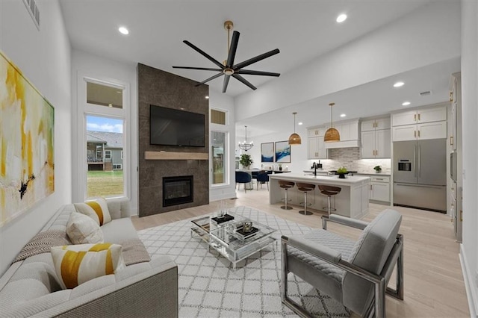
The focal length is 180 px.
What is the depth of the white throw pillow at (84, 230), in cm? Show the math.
Endpoints: (65, 231), (102, 231)
True size ≈ 31.0 cm
Size in the image = 102 − 65 = 37 px
Depth = focal length × true size ÷ size in the image = 180 × 31.0 ÷ 37 = 150.8 cm
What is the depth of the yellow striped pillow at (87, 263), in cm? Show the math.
Endpoints: (54, 270), (123, 259)
True size ≈ 37.5 cm
Size in the image = √((123 − 54)² + (270 − 259)²) = 70 px
Depth = focal length × true size ÷ size in the image = 180 × 37.5 ÷ 70 = 96.4 cm
